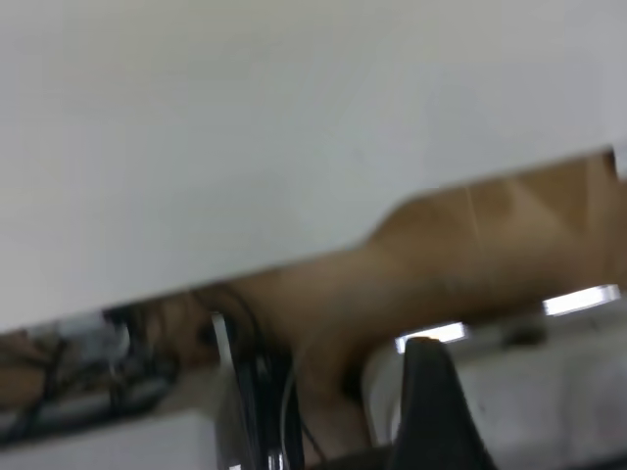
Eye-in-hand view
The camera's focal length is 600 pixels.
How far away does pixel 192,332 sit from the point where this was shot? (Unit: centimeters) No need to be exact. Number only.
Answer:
45
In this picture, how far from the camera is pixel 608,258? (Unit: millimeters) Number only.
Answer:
480
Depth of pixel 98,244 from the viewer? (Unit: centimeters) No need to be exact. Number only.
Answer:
41
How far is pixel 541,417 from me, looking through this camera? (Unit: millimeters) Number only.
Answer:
432
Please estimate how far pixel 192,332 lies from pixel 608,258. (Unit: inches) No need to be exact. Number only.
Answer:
13
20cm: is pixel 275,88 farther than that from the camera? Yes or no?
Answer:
Yes
